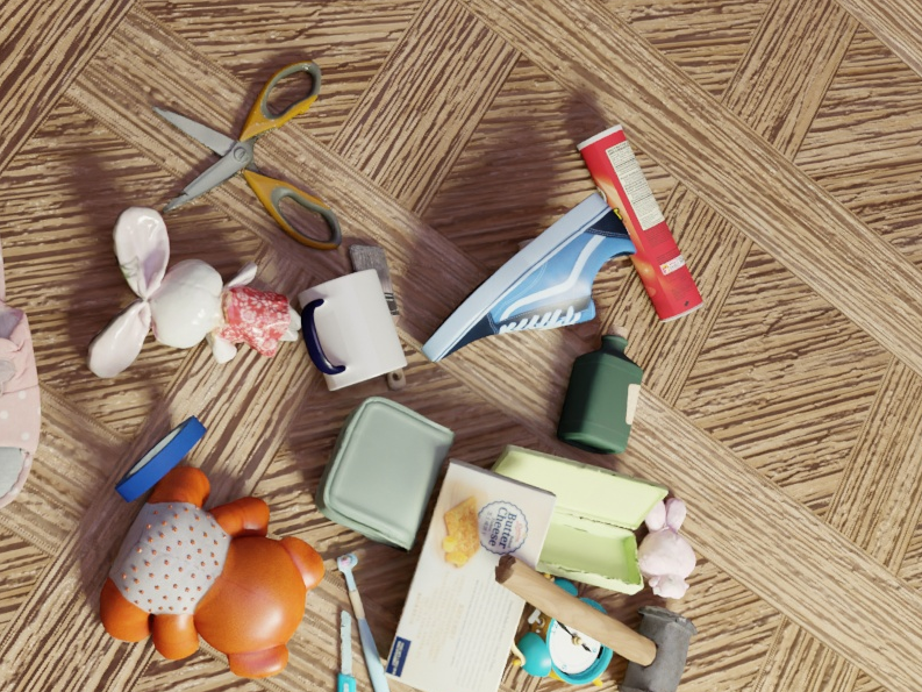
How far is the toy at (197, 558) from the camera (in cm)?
93.9
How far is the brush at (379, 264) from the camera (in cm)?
106.4
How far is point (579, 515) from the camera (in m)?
1.041
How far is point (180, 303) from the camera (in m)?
0.930
